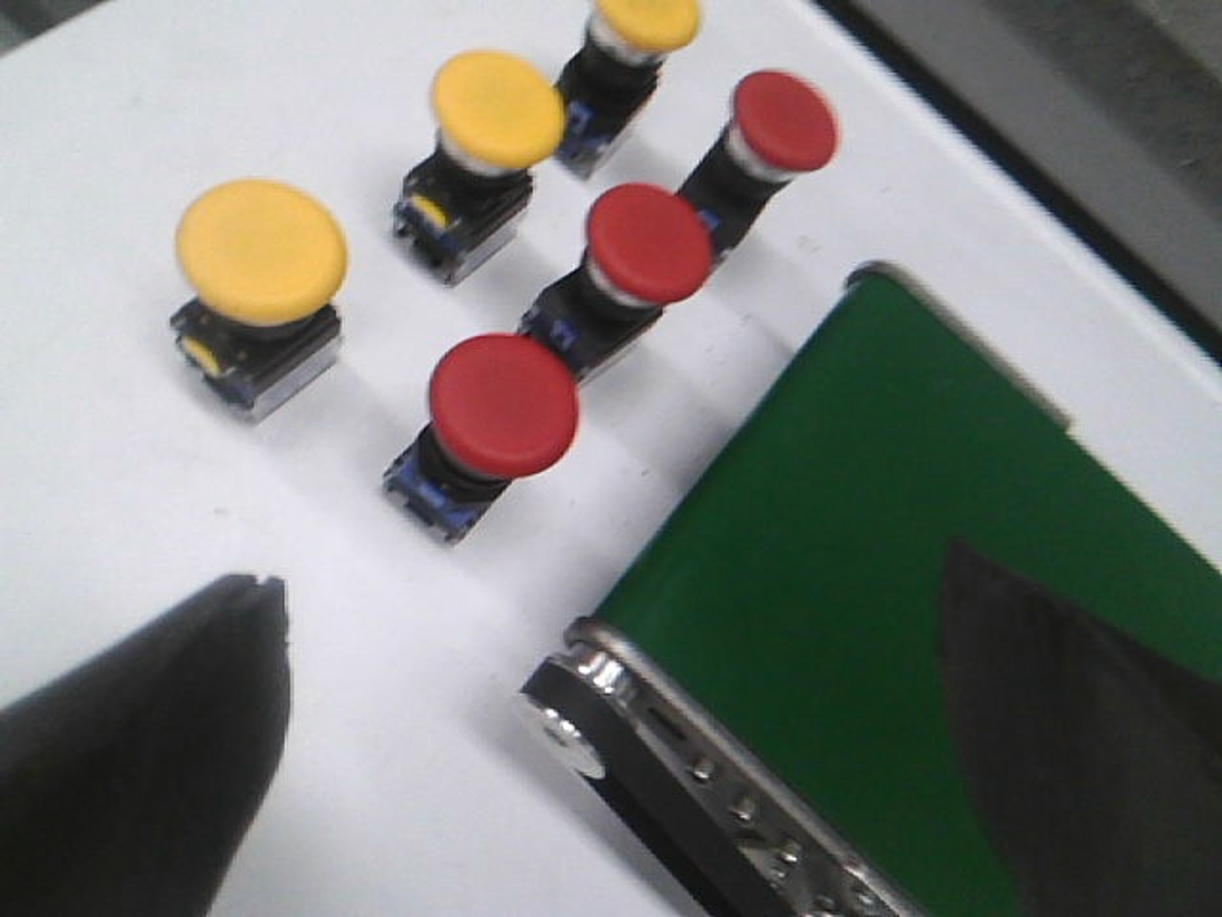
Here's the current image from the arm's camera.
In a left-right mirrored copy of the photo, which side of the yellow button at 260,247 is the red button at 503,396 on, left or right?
left
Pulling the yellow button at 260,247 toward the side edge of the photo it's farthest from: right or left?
right
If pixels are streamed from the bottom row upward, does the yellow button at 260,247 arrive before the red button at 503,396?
no
